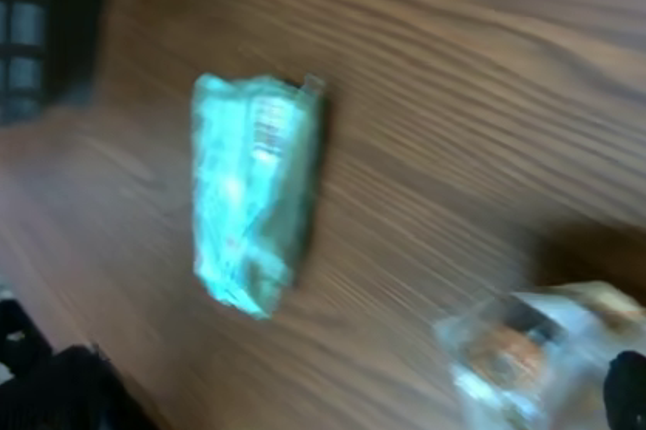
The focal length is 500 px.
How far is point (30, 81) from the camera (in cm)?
34.3
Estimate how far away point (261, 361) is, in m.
0.308
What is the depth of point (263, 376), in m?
0.309
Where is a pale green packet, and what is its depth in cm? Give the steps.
Location: (255, 115)
Edge pixels: (252, 314), (258, 78)
Span in the image = sqrt((258 - 252)^2 + (314 - 78)^2) = 236 px
Actual span: about 11.7 cm
Distance from the camera = focal length * actual span / span in the image = 500 * 11.7 / 236 = 24.8 cm
